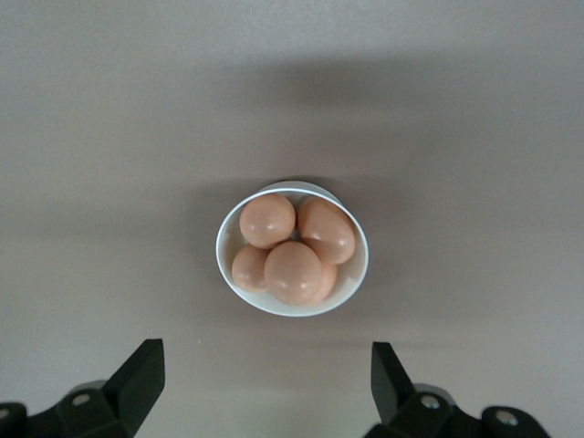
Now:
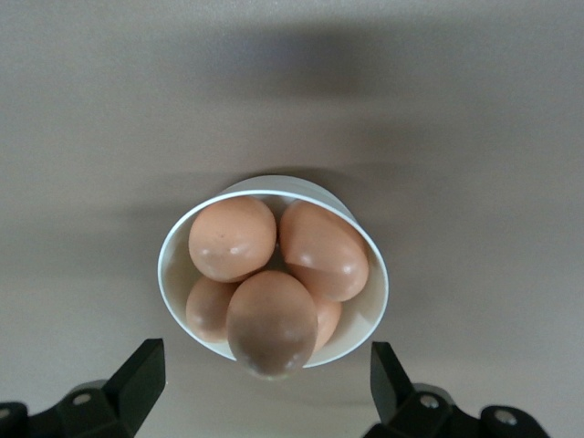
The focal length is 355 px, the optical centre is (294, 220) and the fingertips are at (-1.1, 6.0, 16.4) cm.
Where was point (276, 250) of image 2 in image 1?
[295, 228]
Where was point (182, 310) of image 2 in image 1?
[229, 270]
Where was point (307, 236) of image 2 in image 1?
[316, 220]
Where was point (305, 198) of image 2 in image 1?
[315, 194]
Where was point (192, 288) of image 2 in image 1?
[237, 255]
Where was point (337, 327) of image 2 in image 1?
[333, 285]
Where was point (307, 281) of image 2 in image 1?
[315, 248]
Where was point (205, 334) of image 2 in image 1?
[245, 284]
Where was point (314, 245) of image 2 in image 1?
[320, 226]
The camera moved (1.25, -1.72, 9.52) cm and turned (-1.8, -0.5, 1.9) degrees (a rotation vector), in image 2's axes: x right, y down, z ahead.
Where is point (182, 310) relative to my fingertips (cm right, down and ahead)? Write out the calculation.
Match in image 1: (229, 270)
Lens distortion: small
Without the rotation = (229, 270) rotated by (1.8, 0.5, -1.9) degrees = (234, 261)
Parallax in x = 234 - 182 = 52 px
Pixels from centre = 234 - 294 = -60 px
Depth = (focal length · move right - pixels from centre · move ahead) / parallax = (355 · 1.25 - (-60) · 9.52) / 52 = (443.75 - (-571.2)) / 52 = 1014.95 / 52 = 19.5 cm
Right of the camera = (x - centre x) · depth / focal length = (182 - 294) · 19.5 / 355 = -6.2 cm
Down from the camera = (y - centre y) · depth / focal length = (310 - 220) · 19.5 / 355 = 4.9 cm
From the fingertips = (right, down, depth) - fingertips = (-6.2, 4.9, 19.5) - (-1.1, 6.0, 16.4) = (-5.1, -1.1, 3.1) cm
Is that point where the fingertips would close? no
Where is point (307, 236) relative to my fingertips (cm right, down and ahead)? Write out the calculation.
Match in image 1: (316, 220)
Lens distortion: small
Without the rotation = (316, 220) rotated by (1.8, 0.5, -1.9) degrees = (319, 208)
Parallax in y = 208 - 236 = -28 px
Pixels from centre = 208 - 220 = -12 px
Depth = (focal length · move down - pixels from centre · move ahead) / parallax = (355 · (-1.72) - (-12) · 9.52) / (-28) = (-610.6 - (-114.24)) / (-28) = -496.36 / (-28) = 17.7 cm
Right of the camera = (x - centre x) · depth / focal length = (307 - 294) · 17.7 / 355 = 0.6 cm
Down from the camera = (y - centre y) · depth / focal length = (236 - 220) · 17.7 / 355 = 0.8 cm
From the fingertips = (right, down, depth) - fingertips = (0.6, 0.8, 17.7) - (-1.1, 6.0, 16.4) = (1.7, -5.2, 1.3) cm
Is that point where the fingertips would close? no
